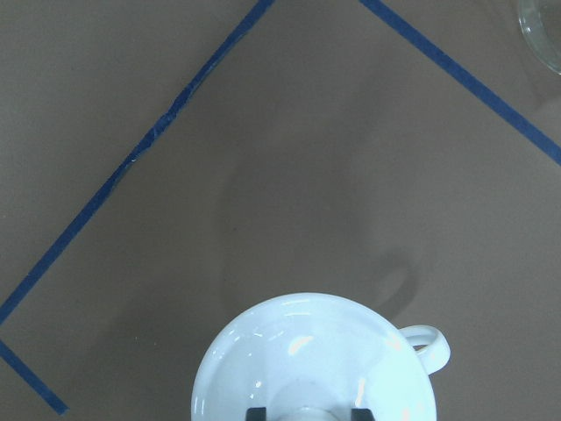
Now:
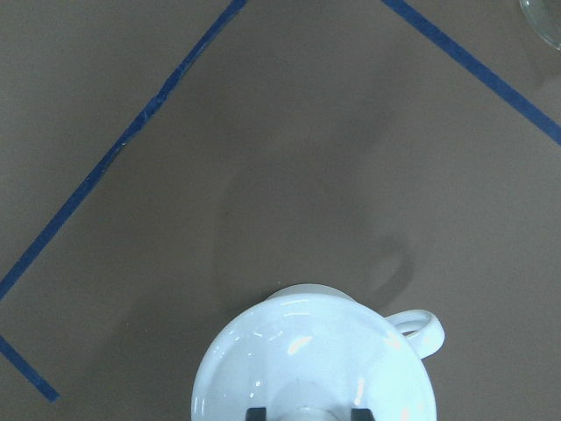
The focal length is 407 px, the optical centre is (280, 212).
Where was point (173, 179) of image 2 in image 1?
[182, 195]
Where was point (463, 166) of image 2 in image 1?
[465, 184]
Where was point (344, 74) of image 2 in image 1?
[349, 94]
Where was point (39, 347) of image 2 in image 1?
[47, 361]
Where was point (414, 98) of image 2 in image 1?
[418, 118]
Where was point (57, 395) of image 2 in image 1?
[66, 407]
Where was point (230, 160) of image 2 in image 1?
[238, 177]
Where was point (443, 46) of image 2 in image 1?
[447, 67]
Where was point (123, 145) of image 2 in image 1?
[132, 161]
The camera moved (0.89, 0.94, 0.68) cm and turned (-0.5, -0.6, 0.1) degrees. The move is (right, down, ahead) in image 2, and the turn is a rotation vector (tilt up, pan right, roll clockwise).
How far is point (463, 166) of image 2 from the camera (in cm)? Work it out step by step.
Match in image 1: (465, 184)
Lens distortion: small
With the camera's turn undone = (465, 184) rotated by (0.5, 0.6, -0.1) degrees = (470, 180)
Parallax in y = 180 - 166 = 14 px
Pixels from centre = 180 - 212 = -32 px
Depth = (focal length * move down - pixels from centre * move ahead) / parallax = (407 * 0.94 - (-32) * 0.68) / 14 = (382.58 - (-21.76)) / 14 = 404.34 / 14 = 28.9 cm
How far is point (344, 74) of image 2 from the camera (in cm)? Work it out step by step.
Match in image 1: (349, 94)
Lens distortion: small
With the camera's turn undone = (349, 94) rotated by (0.5, 0.6, -0.1) degrees = (353, 90)
Parallax in y = 90 - 74 = 16 px
Pixels from centre = 90 - 212 = -122 px
Depth = (focal length * move down - pixels from centre * move ahead) / parallax = (407 * 0.94 - (-122) * 0.68) / 16 = (382.58 - (-82.96)) / 16 = 465.54 / 16 = 29.1 cm
